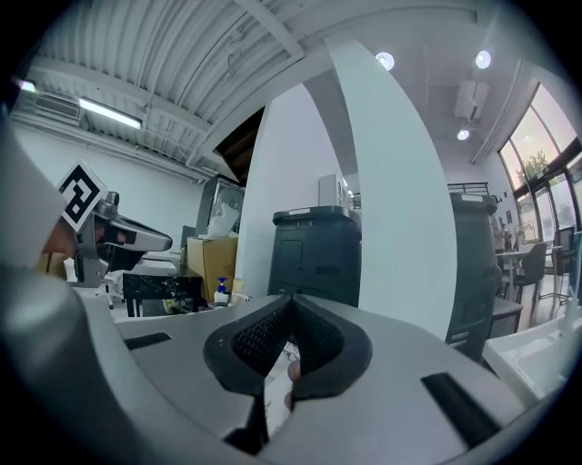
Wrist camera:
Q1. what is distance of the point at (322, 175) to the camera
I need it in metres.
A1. The depth is 2.17 m.

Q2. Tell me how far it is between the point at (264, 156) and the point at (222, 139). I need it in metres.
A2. I'd say 1.41 m.

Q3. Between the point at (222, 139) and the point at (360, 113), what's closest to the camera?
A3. That's the point at (360, 113).

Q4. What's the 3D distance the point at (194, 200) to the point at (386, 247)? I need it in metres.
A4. About 4.09 m, straight-line.

